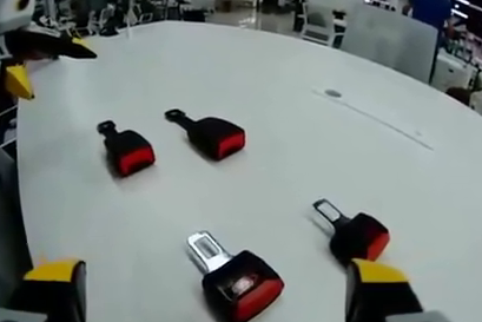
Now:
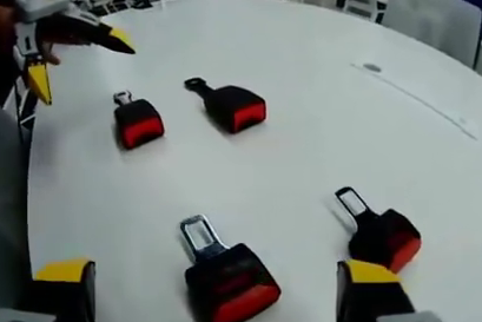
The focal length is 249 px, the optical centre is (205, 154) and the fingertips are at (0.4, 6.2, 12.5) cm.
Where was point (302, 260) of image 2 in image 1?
[293, 261]
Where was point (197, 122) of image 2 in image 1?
[182, 150]
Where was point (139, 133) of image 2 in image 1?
[133, 162]
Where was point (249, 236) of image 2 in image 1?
[248, 244]
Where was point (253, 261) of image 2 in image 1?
[259, 262]
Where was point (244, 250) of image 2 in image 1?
[249, 255]
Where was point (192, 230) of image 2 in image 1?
[199, 244]
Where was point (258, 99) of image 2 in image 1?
[238, 129]
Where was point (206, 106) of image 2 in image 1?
[189, 136]
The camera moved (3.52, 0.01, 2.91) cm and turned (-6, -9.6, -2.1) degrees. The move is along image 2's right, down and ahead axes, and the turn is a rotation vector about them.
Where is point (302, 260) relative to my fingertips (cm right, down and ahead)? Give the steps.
Match in image 1: (293, 261)
Lens distortion: large, but it has little effect on this depth
Without the rotation = (293, 261) rotated by (6, 9.6, 2.1) degrees = (335, 242)
Parallax in x = 335 − 302 = 33 px
Pixels from centre = 335 − 205 = 130 px
Depth = (focal length × move right − pixels from centre × move ahead) / parallax = (249 × 3.52 − 130 × 2.91) / 33 = (876.48 − 378.3) / 33 = 498.18 / 33 = 15.1 cm
Right of the camera ≈ 6.7 cm
Down from the camera ≈ 7.3 cm
Offset = (right, down, depth) − fingertips = (6.7, 7.3, 15.1) − (0.4, 6.2, 12.5) = (6.3, 1.1, 2.6) cm
Between the fingers? no
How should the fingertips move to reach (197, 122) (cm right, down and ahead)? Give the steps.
Match in image 1: (182, 150)
Lens distortion: small
Without the rotation = (182, 150) rotated by (6, 9.6, 2.1) degrees = (224, 124)
Parallax in x = 224 − 197 = 27 px
Pixels from centre = 224 − 205 = 19 px
Depth = (focal length × move right − pixels from centre × move ahead) / parallax = (249 × 3.52 − 19 × 2.91) / 27 = (876.48 − 55.29) / 27 = 821.19 / 27 = 30.4 cm
Right of the camera = (x − centre x) × depth / focal length = (197 − 205) × 30.4 / 249 = -1.0 cm
Down from the camera = (y − centre y) × depth / focal length = (122 − 154) × 30.4 / 249 = -3.9 cm
Offset = (right, down, depth) − fingertips = (-1.0, -3.9, 30.4) − (0.4, 6.2, 12.5) = (-1.4, -10.1, 17.9) cm
Between the fingers? no
